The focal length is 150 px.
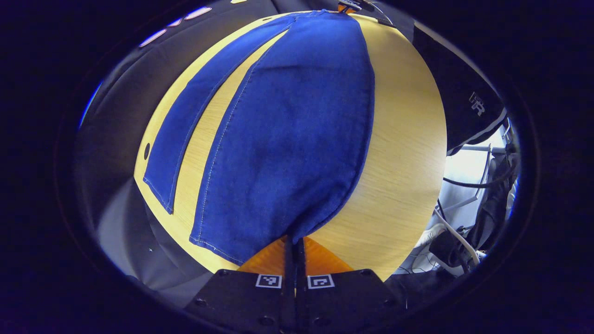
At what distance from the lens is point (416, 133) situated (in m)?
0.123

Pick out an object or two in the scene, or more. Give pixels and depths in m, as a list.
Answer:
- pale wooden table (408,153): 0.124 m
- wide leg (297,153): 0.151 m

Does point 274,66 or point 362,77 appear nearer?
point 362,77

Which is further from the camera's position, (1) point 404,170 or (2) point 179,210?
(2) point 179,210

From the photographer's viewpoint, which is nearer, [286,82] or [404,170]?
[404,170]

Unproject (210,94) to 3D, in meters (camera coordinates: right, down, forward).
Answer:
(-0.164, -0.164, 0.213)

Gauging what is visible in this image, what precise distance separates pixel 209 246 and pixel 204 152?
0.521 ft

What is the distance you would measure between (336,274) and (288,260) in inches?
1.57

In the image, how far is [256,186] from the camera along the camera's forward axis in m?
0.155

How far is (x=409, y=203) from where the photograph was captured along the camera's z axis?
0.383 ft

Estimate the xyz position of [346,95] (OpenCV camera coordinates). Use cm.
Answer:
(5.8, -9.9, 14.7)

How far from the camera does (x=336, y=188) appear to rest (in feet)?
0.445

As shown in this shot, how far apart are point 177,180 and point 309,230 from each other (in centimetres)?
24.1

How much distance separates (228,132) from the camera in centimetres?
18.0

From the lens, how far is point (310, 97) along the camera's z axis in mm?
156

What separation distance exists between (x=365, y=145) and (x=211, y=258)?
0.276m

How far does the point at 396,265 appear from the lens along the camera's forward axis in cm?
10.6

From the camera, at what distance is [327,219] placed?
13.3 cm
